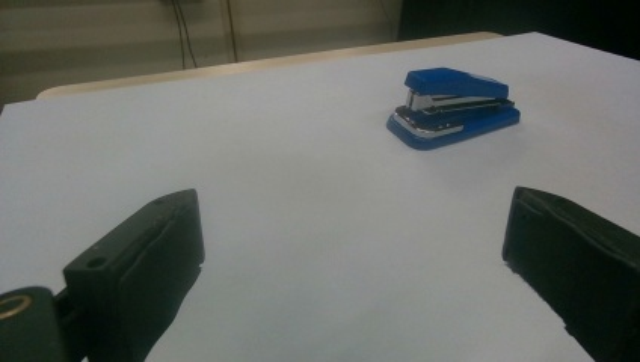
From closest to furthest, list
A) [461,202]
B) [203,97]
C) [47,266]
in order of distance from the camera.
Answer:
[47,266]
[461,202]
[203,97]

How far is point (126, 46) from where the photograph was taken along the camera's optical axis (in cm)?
122.7

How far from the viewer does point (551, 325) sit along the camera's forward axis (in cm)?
16.4

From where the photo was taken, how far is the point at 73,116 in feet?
1.051

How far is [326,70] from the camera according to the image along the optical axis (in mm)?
427

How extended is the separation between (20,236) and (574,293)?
0.903 ft

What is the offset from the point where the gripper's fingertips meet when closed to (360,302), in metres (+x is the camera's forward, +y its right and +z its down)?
(0.059, 0.011, 0.056)

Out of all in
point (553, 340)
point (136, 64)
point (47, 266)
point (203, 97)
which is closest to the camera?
point (553, 340)

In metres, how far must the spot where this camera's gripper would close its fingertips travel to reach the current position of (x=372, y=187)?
0.136

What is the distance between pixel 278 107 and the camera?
1.127 feet

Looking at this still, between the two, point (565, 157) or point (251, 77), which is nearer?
point (565, 157)

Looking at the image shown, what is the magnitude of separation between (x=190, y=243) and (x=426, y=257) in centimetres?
15.3

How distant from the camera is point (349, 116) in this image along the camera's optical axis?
333mm

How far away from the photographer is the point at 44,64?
1.138 m

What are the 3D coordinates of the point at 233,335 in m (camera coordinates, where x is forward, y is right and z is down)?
(0.157, -0.042, 0.074)

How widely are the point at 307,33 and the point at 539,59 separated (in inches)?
50.16

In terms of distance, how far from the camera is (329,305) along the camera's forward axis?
171 millimetres

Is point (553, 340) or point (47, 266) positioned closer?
point (553, 340)

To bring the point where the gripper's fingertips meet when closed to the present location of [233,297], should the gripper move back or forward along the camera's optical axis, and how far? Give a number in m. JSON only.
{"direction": "forward", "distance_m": 0.059}

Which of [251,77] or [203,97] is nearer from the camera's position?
[203,97]

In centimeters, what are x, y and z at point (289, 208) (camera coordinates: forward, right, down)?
(22.7, -2.2, 1.9)

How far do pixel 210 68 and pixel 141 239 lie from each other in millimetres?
476

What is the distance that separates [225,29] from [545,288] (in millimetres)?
1541

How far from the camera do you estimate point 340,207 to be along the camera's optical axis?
0.229m

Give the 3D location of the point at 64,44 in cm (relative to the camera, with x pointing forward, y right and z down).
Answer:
(113.6, -89.6, -47.9)

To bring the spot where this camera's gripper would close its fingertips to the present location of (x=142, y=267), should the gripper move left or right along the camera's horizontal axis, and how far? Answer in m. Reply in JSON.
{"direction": "left", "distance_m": 0.044}

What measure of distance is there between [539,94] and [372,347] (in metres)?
0.380
